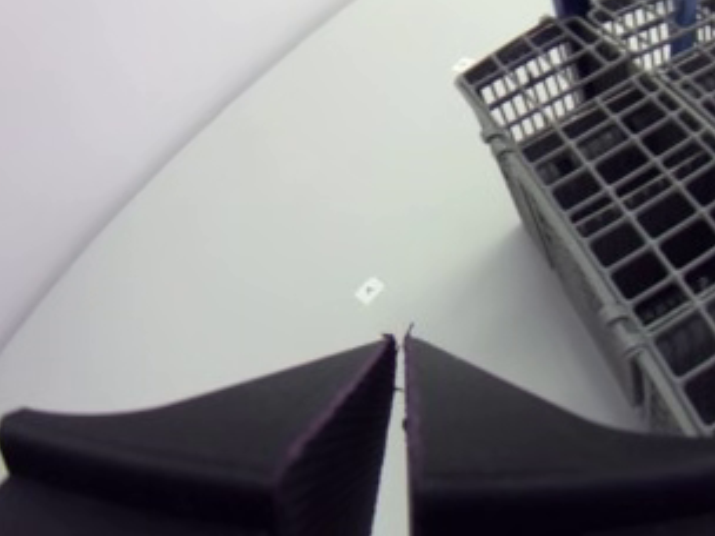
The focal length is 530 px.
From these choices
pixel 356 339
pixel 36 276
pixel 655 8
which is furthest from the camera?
pixel 36 276

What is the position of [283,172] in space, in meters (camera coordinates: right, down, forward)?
(-0.069, -0.086, 0.483)

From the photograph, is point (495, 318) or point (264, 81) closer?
point (495, 318)

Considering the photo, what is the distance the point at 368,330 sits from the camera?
34.4 cm

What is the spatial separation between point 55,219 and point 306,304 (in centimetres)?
39.7

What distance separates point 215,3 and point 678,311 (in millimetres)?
596

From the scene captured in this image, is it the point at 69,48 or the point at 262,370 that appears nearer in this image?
the point at 262,370

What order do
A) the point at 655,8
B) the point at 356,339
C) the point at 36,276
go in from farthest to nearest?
the point at 36,276
the point at 356,339
the point at 655,8

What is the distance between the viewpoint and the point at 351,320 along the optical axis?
35.3 cm

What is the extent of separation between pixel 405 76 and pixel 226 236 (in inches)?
8.79

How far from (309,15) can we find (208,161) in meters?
0.241

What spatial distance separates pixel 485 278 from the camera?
0.322 meters

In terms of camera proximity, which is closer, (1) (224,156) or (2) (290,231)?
(2) (290,231)

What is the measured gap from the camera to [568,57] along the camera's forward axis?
0.739 feet

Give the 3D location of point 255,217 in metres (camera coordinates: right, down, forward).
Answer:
(-0.091, -0.044, 0.467)

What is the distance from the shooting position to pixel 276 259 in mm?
423

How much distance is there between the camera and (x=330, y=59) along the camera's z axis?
1.856ft

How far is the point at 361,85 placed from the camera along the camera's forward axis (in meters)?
0.505

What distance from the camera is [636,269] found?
0.515ft

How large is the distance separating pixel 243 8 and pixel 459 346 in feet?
1.631

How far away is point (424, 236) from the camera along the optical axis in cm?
36.4

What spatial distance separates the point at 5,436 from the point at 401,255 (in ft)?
1.078

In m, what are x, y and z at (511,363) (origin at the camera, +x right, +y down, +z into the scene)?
(0.084, 0.054, 0.284)
